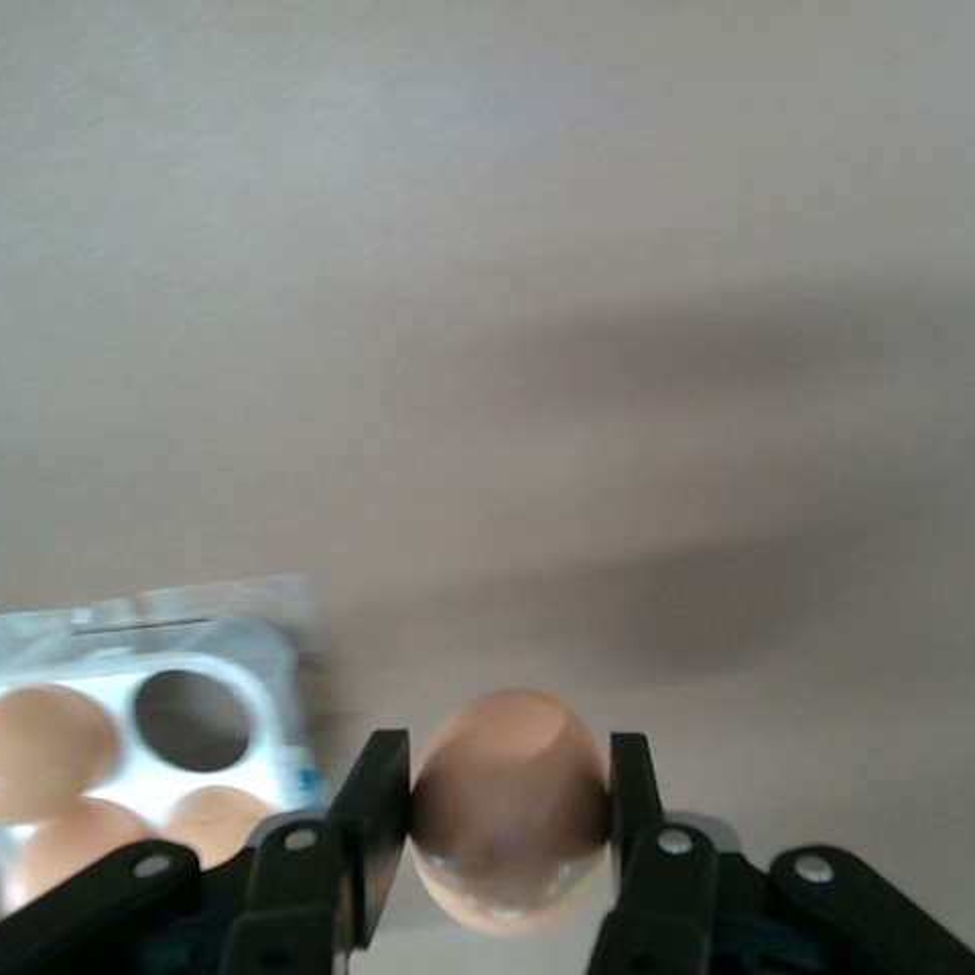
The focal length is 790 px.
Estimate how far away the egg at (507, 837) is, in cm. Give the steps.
Real size ≈ 4.6 cm
Endpoints: (503, 934), (515, 690)
Size in the image = √((515 − 503)² + (934 − 690)²) = 244 px
Distance = focal length × real size / size in the image = 790 × 4.6 / 244 = 14.9 cm
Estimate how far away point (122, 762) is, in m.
0.24
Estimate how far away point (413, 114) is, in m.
0.23
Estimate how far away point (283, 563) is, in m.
0.27
